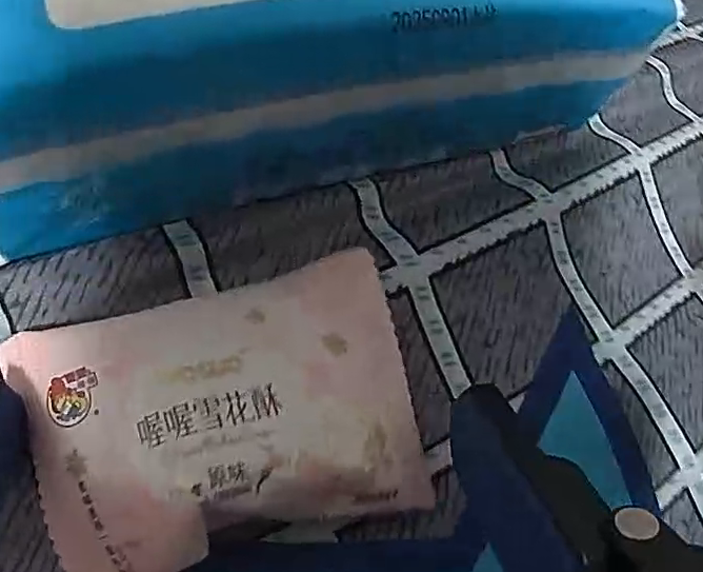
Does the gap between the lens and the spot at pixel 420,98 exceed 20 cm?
Nope.
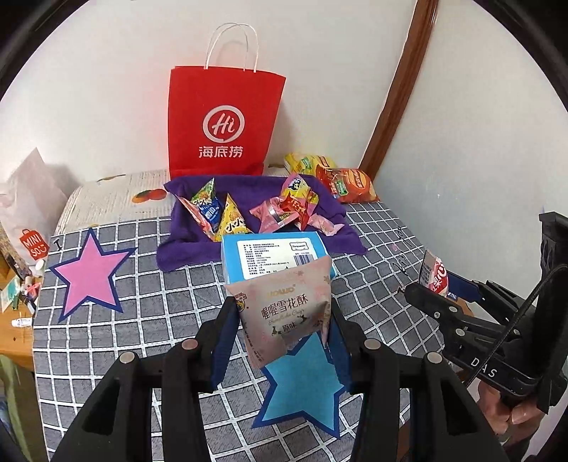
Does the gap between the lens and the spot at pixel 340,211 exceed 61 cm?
Nope.
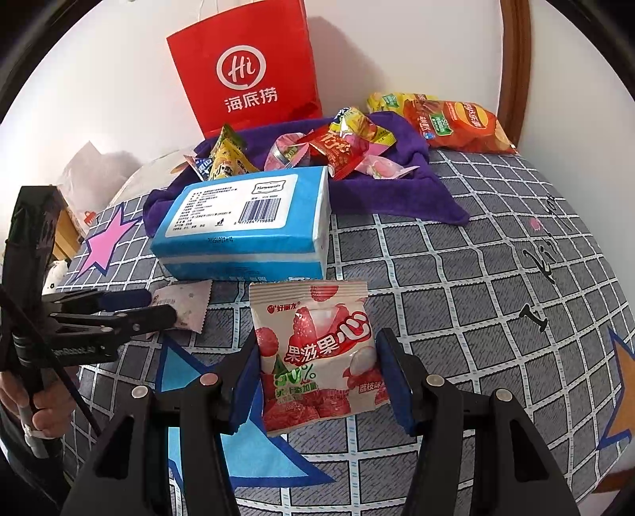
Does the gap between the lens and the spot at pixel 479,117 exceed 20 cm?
Yep.
